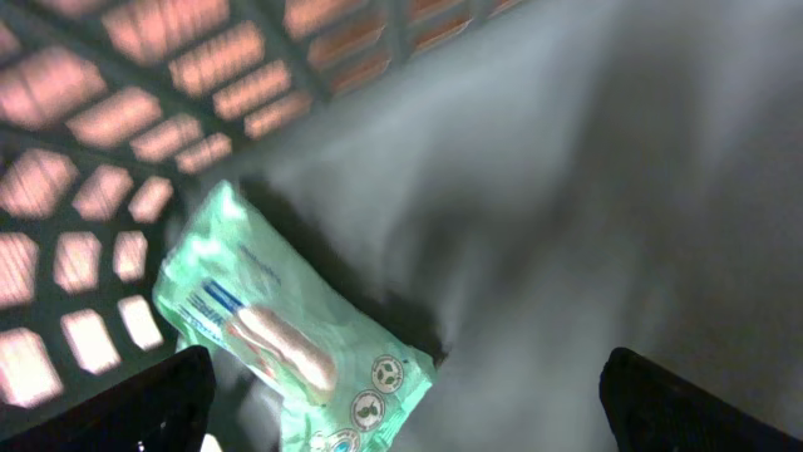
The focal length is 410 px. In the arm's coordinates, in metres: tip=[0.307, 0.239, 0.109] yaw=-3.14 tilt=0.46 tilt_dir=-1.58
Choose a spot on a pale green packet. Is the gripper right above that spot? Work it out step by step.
Pale green packet: pixel (244, 296)
Spot straight below the gripper: (401, 301)
Error right in the image ≈ -0.059 m
Error up in the image ≈ 0.007 m
Image right, in the arm's axes = (cos(yaw), sin(yaw)) = (cos(-3.14), sin(-3.14)) = (-1.000, -0.002)
Image up, in the arm's axes = (-sin(yaw), cos(yaw)) = (0.002, -1.000)
Move = error right * image right + error up * image up = -0.059 * (-1.000, -0.002) + 0.007 * (0.002, -1.000) = (0.059, -0.007) m
Target = tip + move = (0.307, 0.239) + (0.059, -0.007) = (0.366, 0.232) m
Distance to move = sqrt(0.059^2 + (-0.007)^2) = 0.059 m
Lined up (within 0.02 m)? 0.059 >= 0.02, so no
